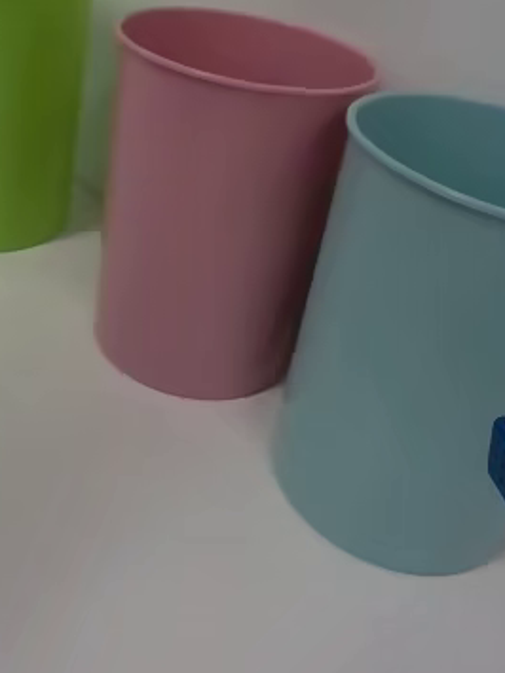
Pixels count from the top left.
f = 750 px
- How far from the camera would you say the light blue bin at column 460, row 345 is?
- ~339 millimeters
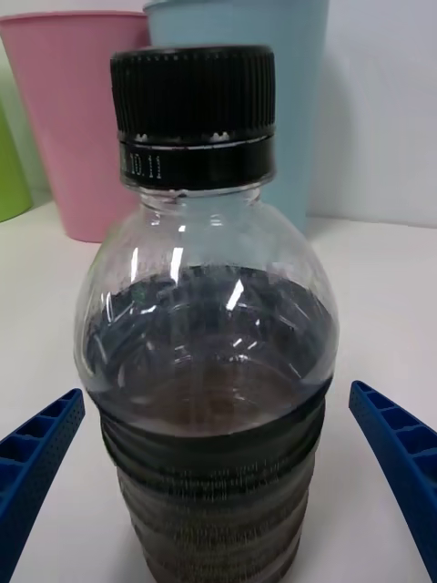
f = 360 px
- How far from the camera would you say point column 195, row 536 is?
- ~95 millimeters
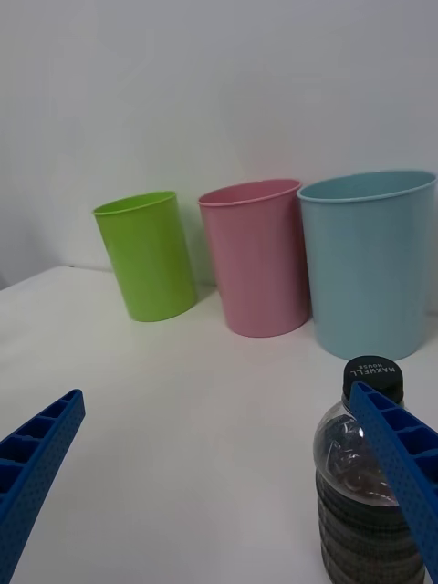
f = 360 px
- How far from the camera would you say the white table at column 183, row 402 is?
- ~467 millimeters
